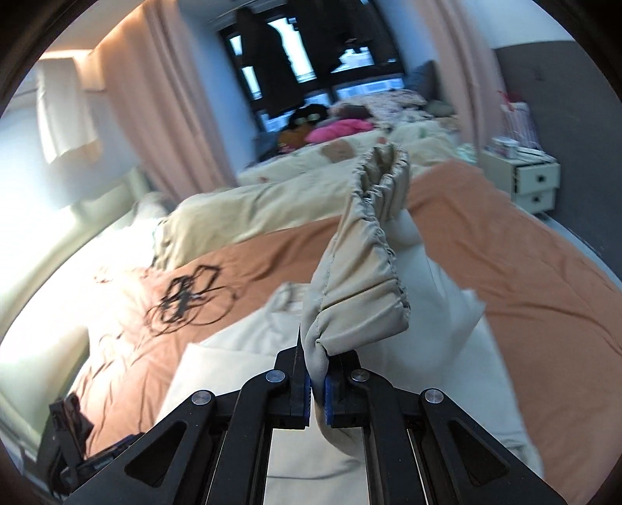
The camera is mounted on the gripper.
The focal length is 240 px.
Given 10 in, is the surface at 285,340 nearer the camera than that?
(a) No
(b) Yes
(a)
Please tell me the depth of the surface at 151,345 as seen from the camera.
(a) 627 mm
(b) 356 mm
(a)
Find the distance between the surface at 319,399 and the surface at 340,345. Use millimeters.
24 mm
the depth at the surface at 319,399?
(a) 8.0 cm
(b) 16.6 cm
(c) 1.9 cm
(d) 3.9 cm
(a)
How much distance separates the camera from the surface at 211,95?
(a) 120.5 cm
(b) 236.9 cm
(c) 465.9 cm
(a)
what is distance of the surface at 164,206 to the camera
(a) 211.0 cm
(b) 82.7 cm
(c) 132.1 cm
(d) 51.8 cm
(c)
